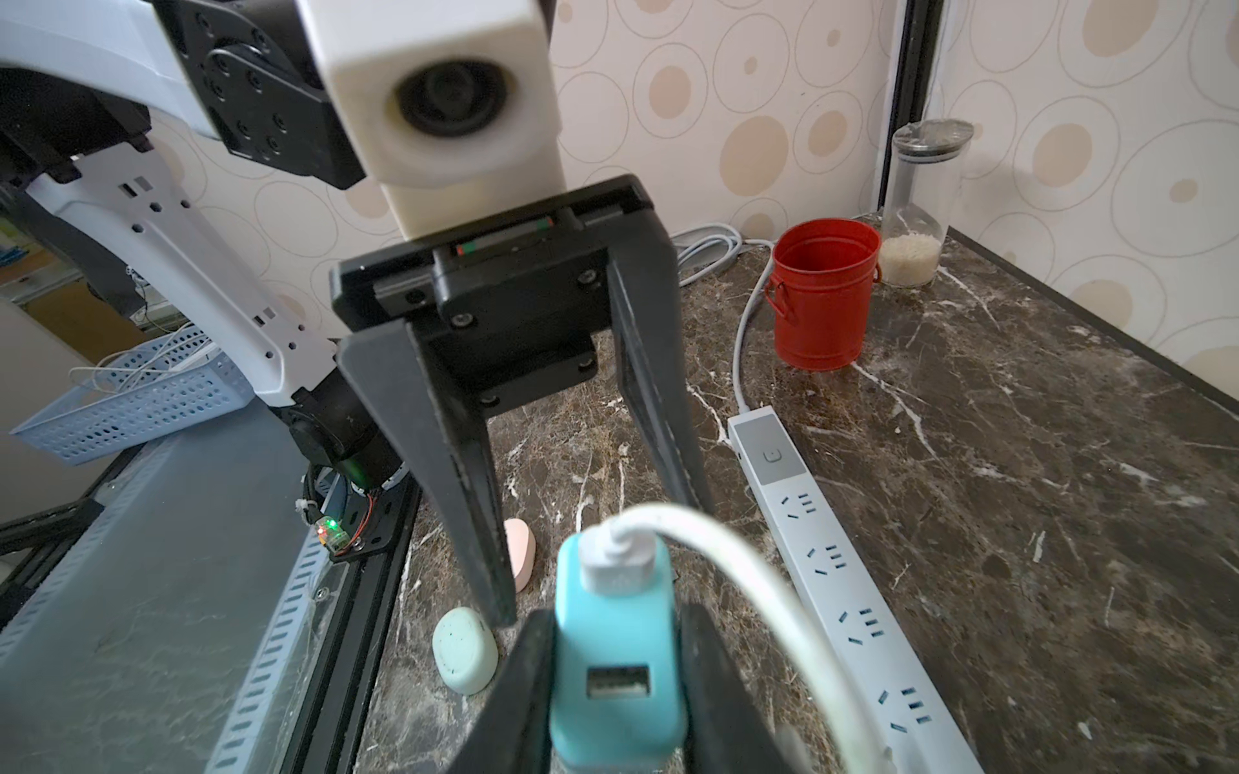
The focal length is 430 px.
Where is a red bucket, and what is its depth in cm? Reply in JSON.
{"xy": [819, 288], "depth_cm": 40.1}
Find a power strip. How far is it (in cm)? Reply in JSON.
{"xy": [836, 587], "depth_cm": 29.0}
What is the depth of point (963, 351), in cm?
43.5
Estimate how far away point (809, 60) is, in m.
0.585
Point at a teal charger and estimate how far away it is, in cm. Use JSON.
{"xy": [617, 700], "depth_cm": 7.9}
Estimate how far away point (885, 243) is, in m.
0.513
